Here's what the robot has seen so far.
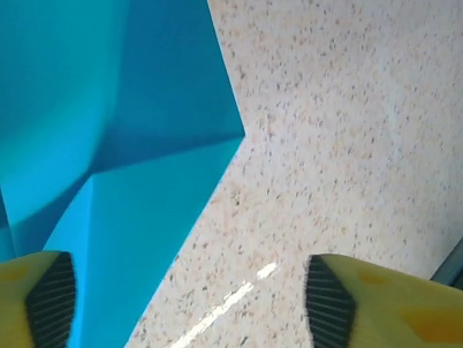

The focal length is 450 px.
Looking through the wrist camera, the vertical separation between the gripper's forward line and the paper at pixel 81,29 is 2.9 centimeters up.
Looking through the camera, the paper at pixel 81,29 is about 14.7 centimeters away.
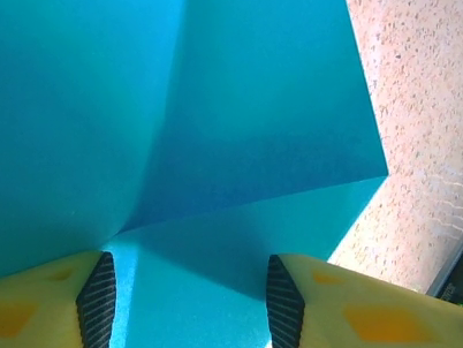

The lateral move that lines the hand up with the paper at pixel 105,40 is 1.6 centimeters left.
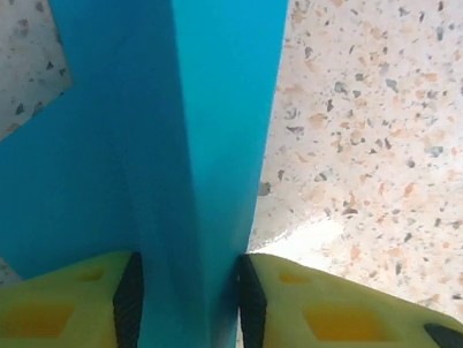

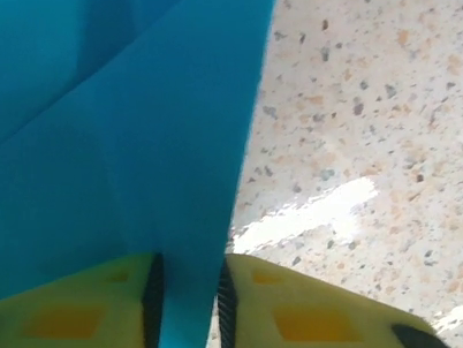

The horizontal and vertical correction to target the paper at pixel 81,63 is 2.4 centimeters left and 3.7 centimeters up.
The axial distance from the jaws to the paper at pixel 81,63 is 2.4 centimeters.
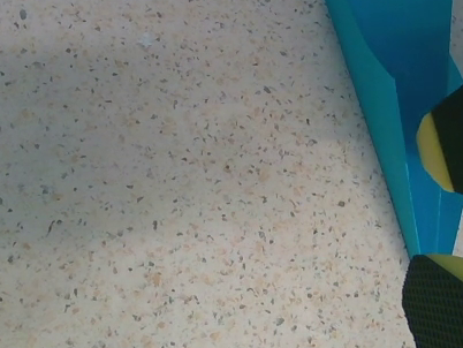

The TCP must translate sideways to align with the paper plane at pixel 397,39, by 13.0 centimeters right.
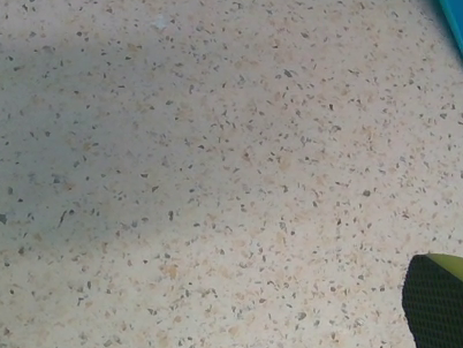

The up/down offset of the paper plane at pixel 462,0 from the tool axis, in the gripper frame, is 1.0 centimeters up.
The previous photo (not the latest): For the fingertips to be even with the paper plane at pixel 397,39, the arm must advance 20.7 centimeters.
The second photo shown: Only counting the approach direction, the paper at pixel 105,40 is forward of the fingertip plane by 1.0 centimeters.
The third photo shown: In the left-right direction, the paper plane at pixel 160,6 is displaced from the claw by 0.6 centimeters left.
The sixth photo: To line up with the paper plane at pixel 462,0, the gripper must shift right.
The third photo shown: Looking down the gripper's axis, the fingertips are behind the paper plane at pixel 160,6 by 2.3 centimeters.
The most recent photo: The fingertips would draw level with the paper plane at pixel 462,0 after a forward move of 20.0 centimeters.
